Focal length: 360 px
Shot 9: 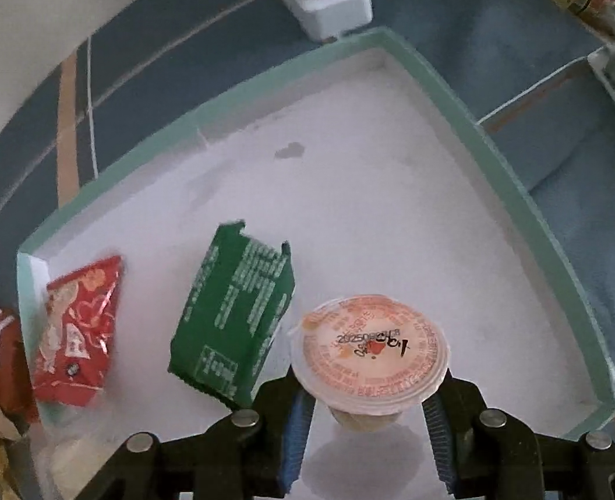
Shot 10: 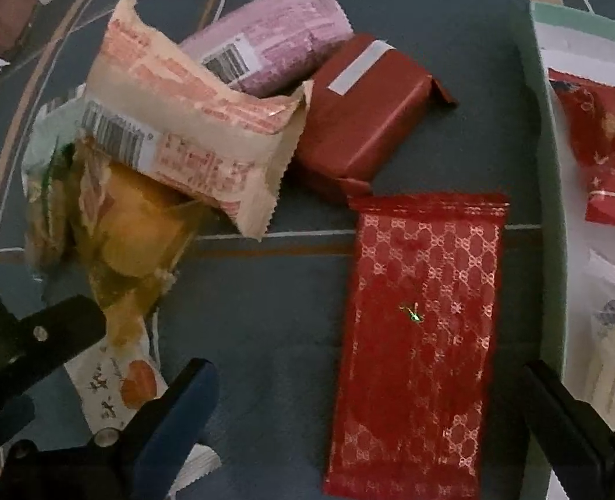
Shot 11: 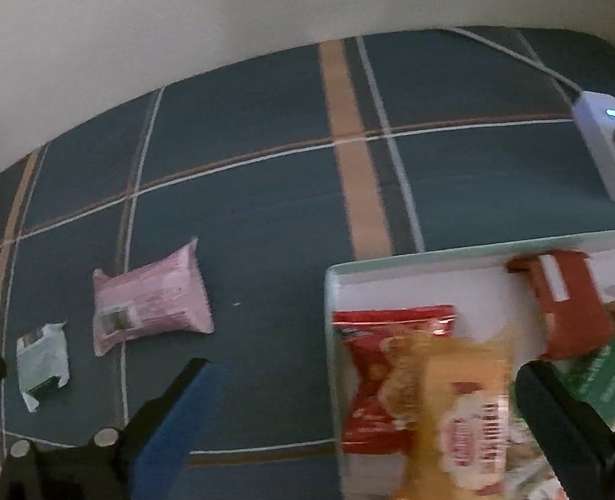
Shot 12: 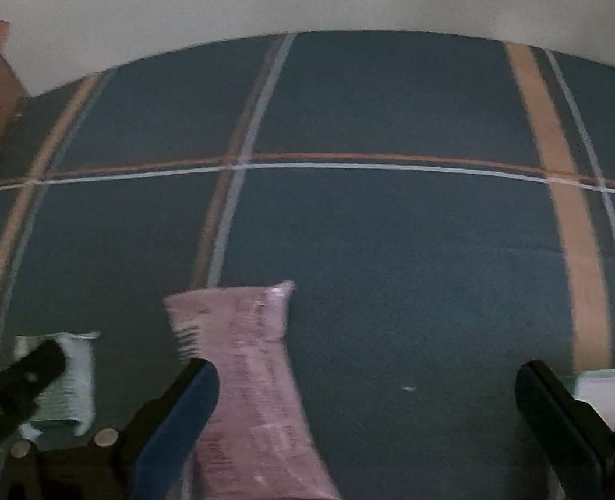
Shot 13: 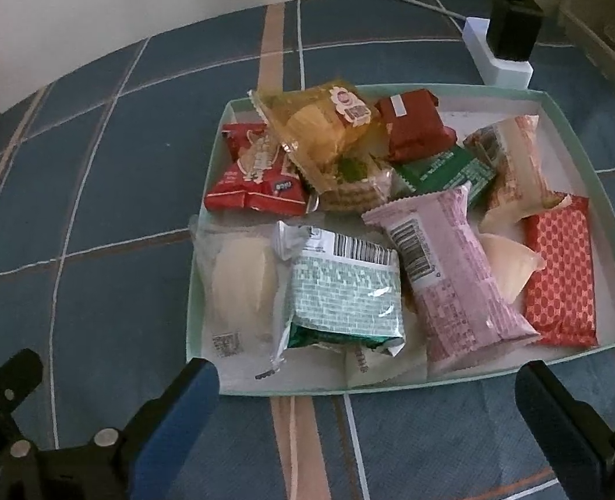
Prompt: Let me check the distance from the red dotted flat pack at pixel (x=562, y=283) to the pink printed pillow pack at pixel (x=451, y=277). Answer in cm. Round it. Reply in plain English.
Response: The vector from the red dotted flat pack at pixel (x=562, y=283) to the pink printed pillow pack at pixel (x=451, y=277) has a length of 10 centimetres.

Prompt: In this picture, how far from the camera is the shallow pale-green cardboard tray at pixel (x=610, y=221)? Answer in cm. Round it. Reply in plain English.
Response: The distance from the camera to the shallow pale-green cardboard tray at pixel (x=610, y=221) is 20 centimetres.

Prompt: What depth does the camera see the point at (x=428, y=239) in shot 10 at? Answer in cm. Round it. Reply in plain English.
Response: The point at (x=428, y=239) in shot 10 sits 12 centimetres from the camera.

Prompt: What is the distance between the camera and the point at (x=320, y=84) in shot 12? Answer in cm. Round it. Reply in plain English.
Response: The camera's distance to the point at (x=320, y=84) in shot 12 comes out to 24 centimetres.

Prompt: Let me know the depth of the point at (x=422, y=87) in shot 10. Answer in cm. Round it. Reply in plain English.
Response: The image puts the point at (x=422, y=87) in shot 10 at a depth of 12 centimetres.

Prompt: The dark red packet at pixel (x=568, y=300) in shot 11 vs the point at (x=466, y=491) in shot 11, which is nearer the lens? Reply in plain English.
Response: Looking at the dark red packet at pixel (x=568, y=300) in shot 11 and the point at (x=466, y=491) in shot 11, what sits nearer the lens is the point at (x=466, y=491) in shot 11.

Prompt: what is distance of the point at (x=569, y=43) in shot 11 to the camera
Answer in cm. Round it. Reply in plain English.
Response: The point at (x=569, y=43) in shot 11 has a depth from the camera of 31 centimetres.

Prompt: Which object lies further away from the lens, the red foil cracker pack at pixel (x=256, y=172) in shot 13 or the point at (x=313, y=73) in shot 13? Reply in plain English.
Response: Comparing how far the red foil cracker pack at pixel (x=256, y=172) in shot 13 and the point at (x=313, y=73) in shot 13 are from the camera, the farther is the point at (x=313, y=73) in shot 13.

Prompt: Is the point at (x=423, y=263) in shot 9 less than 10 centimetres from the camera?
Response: No.

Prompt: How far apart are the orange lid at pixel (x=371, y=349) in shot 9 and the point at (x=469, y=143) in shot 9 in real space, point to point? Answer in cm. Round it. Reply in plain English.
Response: The direct distance between the orange lid at pixel (x=371, y=349) in shot 9 and the point at (x=469, y=143) in shot 9 works out to 12 centimetres.

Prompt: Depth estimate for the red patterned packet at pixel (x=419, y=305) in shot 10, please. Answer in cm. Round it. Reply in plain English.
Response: From the lens, the red patterned packet at pixel (x=419, y=305) in shot 10 is about 12 centimetres away.

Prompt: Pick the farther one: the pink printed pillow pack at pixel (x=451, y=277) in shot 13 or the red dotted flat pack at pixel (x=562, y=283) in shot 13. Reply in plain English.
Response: Of the pink printed pillow pack at pixel (x=451, y=277) in shot 13 and the red dotted flat pack at pixel (x=562, y=283) in shot 13, the camera is farther from the red dotted flat pack.

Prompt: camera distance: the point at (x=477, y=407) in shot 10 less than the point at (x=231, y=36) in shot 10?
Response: Yes.

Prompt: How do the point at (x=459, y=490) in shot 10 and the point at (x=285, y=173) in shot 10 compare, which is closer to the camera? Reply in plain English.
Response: Of the point at (x=285, y=173) in shot 10 and the point at (x=459, y=490) in shot 10, the one nearer the lens is the point at (x=459, y=490) in shot 10.

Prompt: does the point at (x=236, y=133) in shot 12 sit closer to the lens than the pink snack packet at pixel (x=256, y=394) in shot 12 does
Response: No.

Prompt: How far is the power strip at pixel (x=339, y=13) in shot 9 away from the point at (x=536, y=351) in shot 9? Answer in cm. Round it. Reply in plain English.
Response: A straight line from the power strip at pixel (x=339, y=13) in shot 9 to the point at (x=536, y=351) in shot 9 would be 24 centimetres long.

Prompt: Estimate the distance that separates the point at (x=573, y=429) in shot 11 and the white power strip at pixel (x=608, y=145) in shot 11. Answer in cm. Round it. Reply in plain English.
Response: The distance separating the point at (x=573, y=429) in shot 11 and the white power strip at pixel (x=608, y=145) in shot 11 is roughly 29 centimetres.

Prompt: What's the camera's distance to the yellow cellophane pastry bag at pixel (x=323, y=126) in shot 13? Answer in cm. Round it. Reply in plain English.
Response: Measured from the camera, the yellow cellophane pastry bag at pixel (x=323, y=126) in shot 13 is 21 centimetres away.

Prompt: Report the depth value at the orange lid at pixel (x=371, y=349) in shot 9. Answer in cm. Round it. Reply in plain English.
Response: Looking through the camera, the orange lid at pixel (x=371, y=349) in shot 9 is about 9 centimetres away.

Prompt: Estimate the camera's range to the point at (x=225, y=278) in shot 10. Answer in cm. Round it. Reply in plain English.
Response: Along the camera's viewing axis, the point at (x=225, y=278) in shot 10 is 15 centimetres out.

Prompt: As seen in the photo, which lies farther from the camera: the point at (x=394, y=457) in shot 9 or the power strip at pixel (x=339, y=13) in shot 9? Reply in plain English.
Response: Measured from the camera, the farther of the point at (x=394, y=457) in shot 9 and the power strip at pixel (x=339, y=13) in shot 9 is the power strip at pixel (x=339, y=13) in shot 9.

